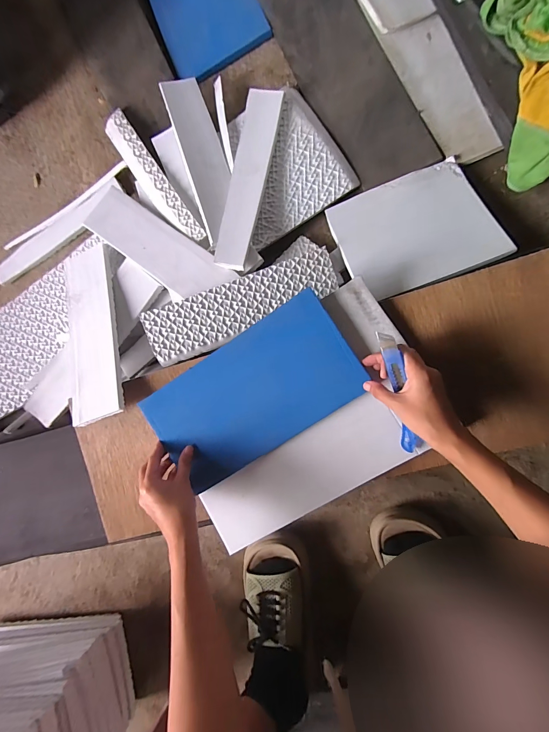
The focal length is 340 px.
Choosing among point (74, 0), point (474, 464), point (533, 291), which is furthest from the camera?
point (74, 0)

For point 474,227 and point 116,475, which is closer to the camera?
point 474,227

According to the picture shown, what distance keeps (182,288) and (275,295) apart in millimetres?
140

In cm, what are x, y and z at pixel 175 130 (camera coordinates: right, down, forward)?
(-15.5, -36.9, 52.5)

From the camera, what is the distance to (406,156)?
0.500 meters

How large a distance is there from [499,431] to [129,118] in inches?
29.12

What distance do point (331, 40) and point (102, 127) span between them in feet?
1.328

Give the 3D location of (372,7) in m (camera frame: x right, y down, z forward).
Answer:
(0.146, -0.533, 0.499)

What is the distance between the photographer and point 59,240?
60.1 cm

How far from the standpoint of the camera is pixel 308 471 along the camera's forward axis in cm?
45.2

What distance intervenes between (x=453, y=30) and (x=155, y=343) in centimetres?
60.1

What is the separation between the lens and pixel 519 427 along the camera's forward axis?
0.414 meters

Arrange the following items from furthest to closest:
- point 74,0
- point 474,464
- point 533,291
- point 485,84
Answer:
point 74,0, point 485,84, point 533,291, point 474,464

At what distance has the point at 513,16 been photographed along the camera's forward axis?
374 millimetres

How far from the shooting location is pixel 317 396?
437mm

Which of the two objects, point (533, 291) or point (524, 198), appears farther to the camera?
point (524, 198)

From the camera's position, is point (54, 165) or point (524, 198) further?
point (54, 165)

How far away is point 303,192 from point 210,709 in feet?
2.019

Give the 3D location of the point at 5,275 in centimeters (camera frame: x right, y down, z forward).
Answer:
(-49.1, -16.6, 61.1)

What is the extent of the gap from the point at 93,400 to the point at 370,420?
38.9 cm

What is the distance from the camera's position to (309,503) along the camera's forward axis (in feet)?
1.481

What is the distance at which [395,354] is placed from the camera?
375 millimetres

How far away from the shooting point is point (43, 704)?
16.33 inches
